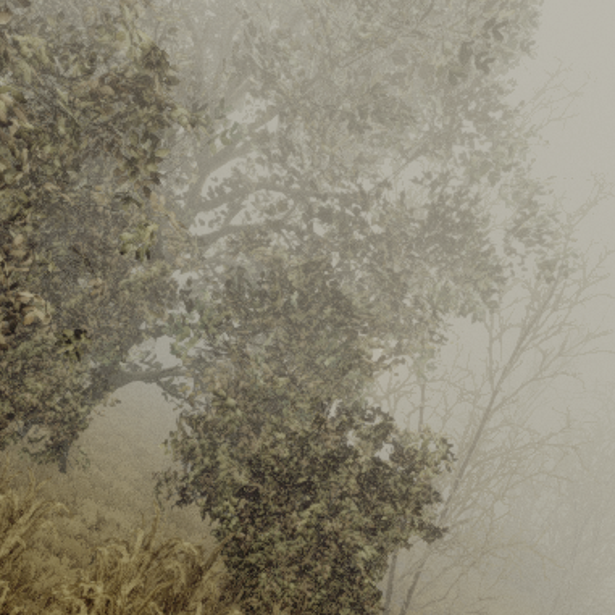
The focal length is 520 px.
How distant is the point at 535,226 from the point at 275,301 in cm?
541

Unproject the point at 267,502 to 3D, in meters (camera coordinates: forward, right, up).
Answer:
(7.80, -0.65, -3.04)

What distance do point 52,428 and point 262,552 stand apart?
5.10 m

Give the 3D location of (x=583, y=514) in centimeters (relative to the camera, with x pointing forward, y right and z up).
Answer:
(2611, 1311, -1008)

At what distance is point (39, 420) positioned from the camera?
9565 millimetres

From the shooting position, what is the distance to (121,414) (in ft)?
75.0

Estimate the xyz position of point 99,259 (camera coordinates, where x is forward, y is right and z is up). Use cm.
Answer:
(934, -393, 89)

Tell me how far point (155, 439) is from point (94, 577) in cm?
1861

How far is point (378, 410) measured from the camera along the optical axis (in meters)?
9.72

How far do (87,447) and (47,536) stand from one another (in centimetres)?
683

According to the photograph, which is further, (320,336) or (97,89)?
(320,336)

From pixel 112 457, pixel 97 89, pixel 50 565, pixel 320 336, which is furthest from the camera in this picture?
pixel 112 457

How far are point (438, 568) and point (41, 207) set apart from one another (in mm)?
24161

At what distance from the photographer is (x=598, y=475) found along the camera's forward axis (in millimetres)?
25996

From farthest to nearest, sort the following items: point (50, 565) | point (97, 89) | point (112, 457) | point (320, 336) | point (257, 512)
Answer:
point (112, 457) > point (320, 336) > point (257, 512) > point (50, 565) > point (97, 89)

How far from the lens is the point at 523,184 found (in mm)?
11813

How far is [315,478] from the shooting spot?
7947 mm

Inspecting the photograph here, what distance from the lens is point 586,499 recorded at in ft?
79.2

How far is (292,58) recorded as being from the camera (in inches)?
370

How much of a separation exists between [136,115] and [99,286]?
191 cm

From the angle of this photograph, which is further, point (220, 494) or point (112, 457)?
point (112, 457)

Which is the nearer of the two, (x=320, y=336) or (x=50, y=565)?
(x=50, y=565)

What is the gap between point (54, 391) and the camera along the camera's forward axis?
870 cm
